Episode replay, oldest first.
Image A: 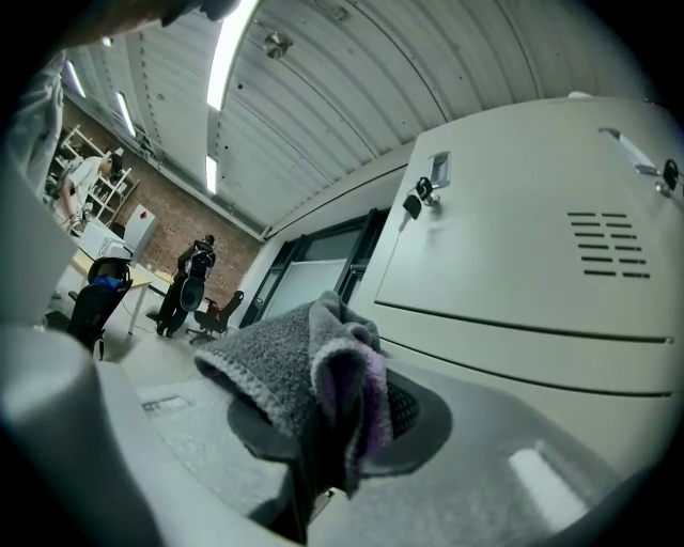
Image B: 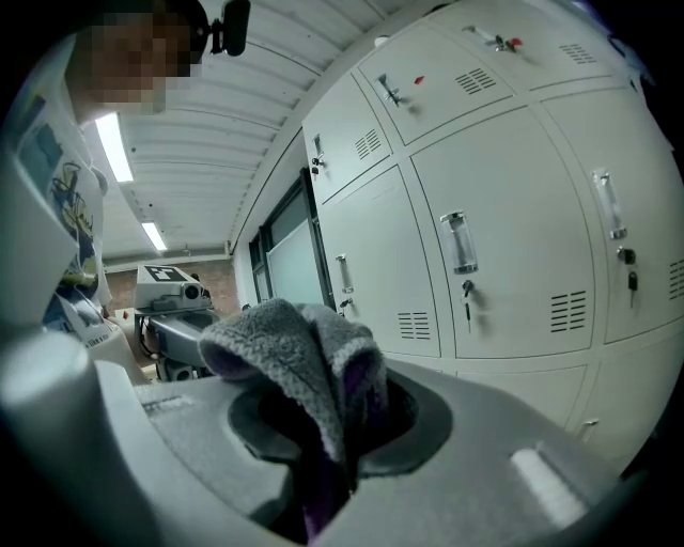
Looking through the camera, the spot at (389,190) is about 0.3 meters away.
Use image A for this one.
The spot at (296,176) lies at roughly 2.1 meters from the camera.
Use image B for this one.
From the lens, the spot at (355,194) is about 0.4 meters away.
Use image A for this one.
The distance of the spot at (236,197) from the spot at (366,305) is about 4.2 meters.
